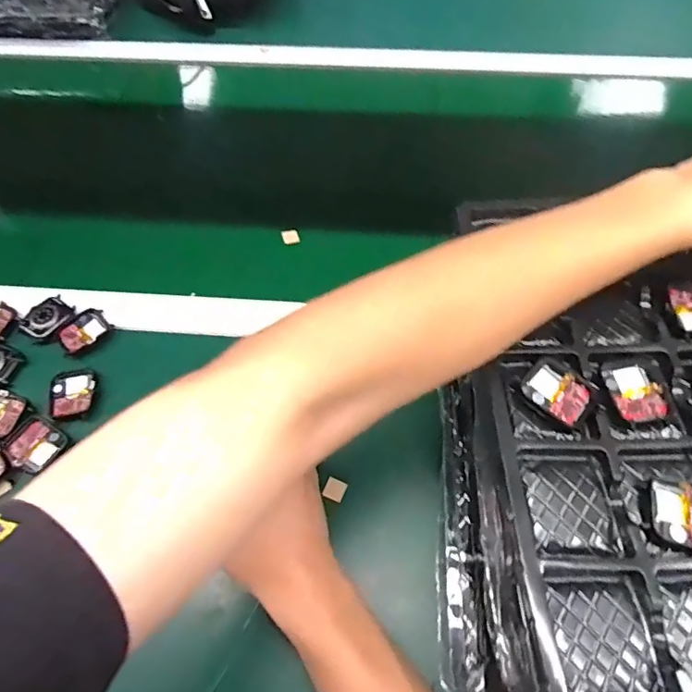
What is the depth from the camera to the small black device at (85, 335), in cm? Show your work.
Edges: (63, 348), (103, 314)
Physical size across the view ≈ 4.9 cm
Apparent size = √((103 - 63)² + (348 - 314)²) = 52 px
Focal length ≈ 520 px
Depth = focal length · physical size / apparent size = 520 · 4.9 / 52 = 49.0 cm
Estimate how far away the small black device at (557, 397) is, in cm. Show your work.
Edges: (527, 373), (586, 412)
Physical size across the view ≈ 4.5 cm
Apparent size = √((586 - 527)² + (412 - 373)²) = 71 px
Depth = focal length · physical size / apparent size = 520 · 4.5 / 71 = 33.0 cm
